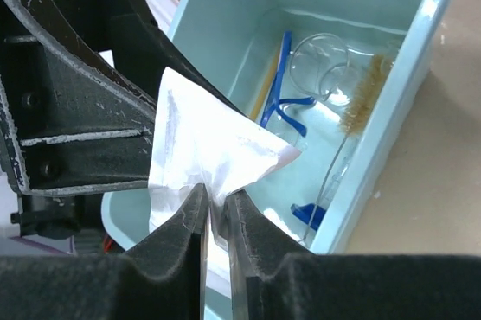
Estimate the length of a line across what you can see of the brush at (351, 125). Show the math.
Real size ≈ 17.5 cm
Opposite edges: (307, 224), (383, 56)
Size in pixels = sqrt((383 - 307)^2 + (224 - 56)^2) = 184 px
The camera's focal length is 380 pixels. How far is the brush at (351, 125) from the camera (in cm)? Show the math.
Distance = focal length * real size / size in pixels = 380 * 17.5 / 184 = 36.1 cm
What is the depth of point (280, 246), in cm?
8.3
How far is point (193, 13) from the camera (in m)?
0.343
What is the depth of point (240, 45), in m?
0.404
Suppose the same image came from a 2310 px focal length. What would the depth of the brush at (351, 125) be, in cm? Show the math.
Distance = focal length * real size / size in pixels = 2310 * 17.5 / 184 = 219.7 cm
